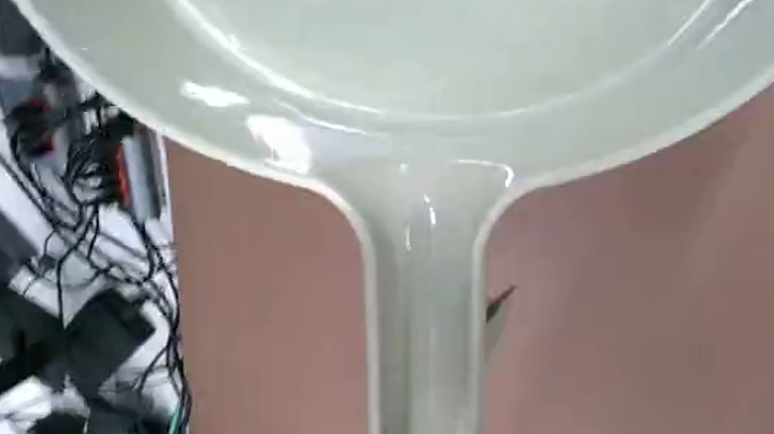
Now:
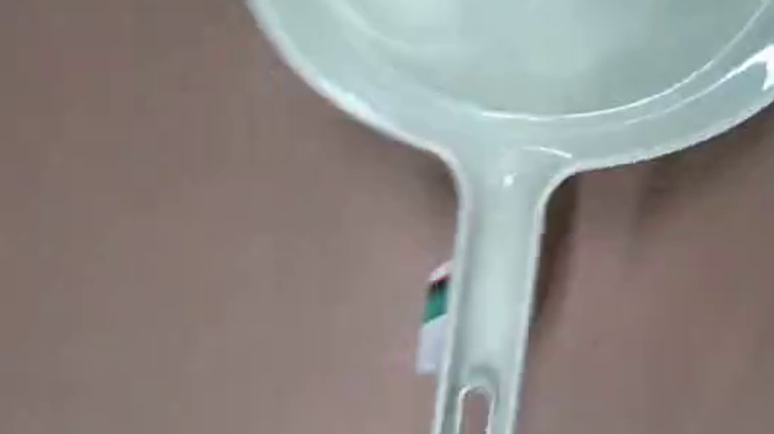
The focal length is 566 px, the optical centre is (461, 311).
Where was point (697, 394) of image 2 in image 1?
[744, 410]
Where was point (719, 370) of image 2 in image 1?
[758, 400]
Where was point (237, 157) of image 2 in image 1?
[503, 265]
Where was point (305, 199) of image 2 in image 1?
[538, 290]
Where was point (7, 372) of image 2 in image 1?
[349, 350]
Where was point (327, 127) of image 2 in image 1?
[556, 258]
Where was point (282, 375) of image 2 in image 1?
[508, 371]
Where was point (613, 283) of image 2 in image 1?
[703, 351]
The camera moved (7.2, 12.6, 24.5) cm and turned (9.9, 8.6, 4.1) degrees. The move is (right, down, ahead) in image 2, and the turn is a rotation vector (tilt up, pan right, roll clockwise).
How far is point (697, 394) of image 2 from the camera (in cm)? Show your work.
Same point in image 1: (744, 410)
Lens distortion: small
Without the rotation = (744, 410) rotated by (-9.9, -8.6, -4.1) degrees = (663, 488)
Parallax in y = 488 − 394 = 94 px
Pixels from centre = 488 − 311 = 177 px
Depth = (focal length × move down − pixels from centre × move ahead) ÷ parallax = (566 × 12.6 − 177 × 24.5) ÷ 94 = (7131.6 − 4336.5) ÷ 94 = 2795.1 ÷ 94 = 29.7 cm
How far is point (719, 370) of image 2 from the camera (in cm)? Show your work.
Same point in image 1: (758, 400)
Lens distortion: small
Without the rotation = (758, 400) rotated by (-9.9, -8.6, -4.1) degrees = (674, 476)
Parallax in y = 476 − 370 = 106 px
Pixels from centre = 476 − 311 = 165 px
Depth = (focal length × move down − pixels from centre × move ahead) ÷ parallax = (566 × 12.6 − 165 × 24.5) ÷ 106 = (7131.6 − 4042.5) ÷ 106 = 3089.1 ÷ 106 = 29.1 cm
